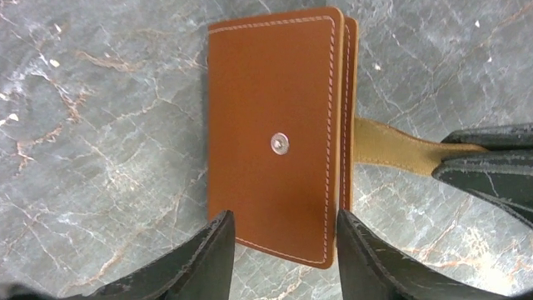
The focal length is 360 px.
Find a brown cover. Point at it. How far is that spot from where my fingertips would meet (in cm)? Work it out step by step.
Where the fingertips would meet: pixel (285, 219), depth ≈ 14.9 cm
Brown cover: pixel (282, 56), depth ≈ 14.5 cm
Ahead = object depth − fingertip depth = 14.5 − 14.9 = -0.4 cm
Right of the fingertips ≈ -0.1 cm
Down from the fingertips ≈ -6.6 cm
Distance = √(ahead² + right² + down²) = √((-0.4)² + (-0.1)² + (-6.6)²) = 6.6 cm
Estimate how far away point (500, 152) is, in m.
0.115
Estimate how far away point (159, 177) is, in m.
0.187
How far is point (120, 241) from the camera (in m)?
0.188
